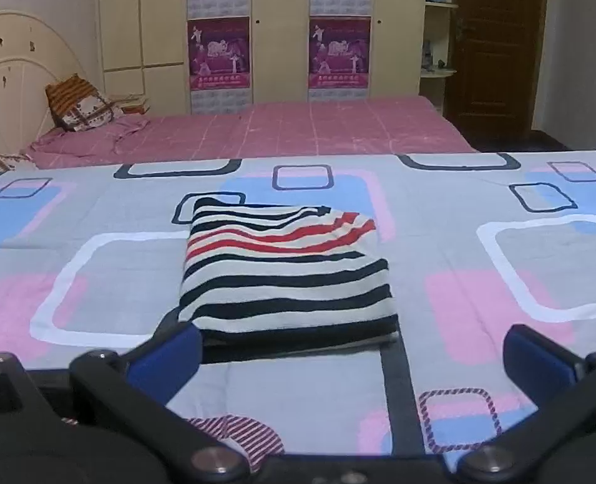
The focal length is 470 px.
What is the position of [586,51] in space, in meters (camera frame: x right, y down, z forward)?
(2.051, -1.375, 2.682)

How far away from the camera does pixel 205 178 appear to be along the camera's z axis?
0.81 m

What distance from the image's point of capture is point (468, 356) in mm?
408

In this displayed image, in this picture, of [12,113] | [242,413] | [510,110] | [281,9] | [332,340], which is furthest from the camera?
[510,110]

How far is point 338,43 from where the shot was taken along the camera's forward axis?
2667 mm

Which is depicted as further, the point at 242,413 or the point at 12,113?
the point at 12,113

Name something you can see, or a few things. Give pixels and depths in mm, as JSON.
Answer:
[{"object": "pink bed", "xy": [273, 127], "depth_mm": 1882}, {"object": "brown door", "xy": [497, 24], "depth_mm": 3009}, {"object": "patterned sheet", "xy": [522, 242], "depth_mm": 586}, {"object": "folded striped garment", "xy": [286, 271], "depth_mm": 467}]

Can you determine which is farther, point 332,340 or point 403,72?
point 403,72

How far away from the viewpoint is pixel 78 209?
71.4 centimetres

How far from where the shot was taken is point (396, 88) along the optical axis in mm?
2826

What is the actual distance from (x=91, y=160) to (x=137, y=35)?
4.199 feet

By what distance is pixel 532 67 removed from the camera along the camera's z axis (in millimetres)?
3195

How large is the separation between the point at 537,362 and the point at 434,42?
11.229ft

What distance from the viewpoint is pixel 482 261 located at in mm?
556

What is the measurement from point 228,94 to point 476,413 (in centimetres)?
269.7

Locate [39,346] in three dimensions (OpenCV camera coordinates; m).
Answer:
(-0.275, 0.111, 0.429)

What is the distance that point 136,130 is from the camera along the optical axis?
2.09 metres

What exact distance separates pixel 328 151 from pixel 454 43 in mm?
2122
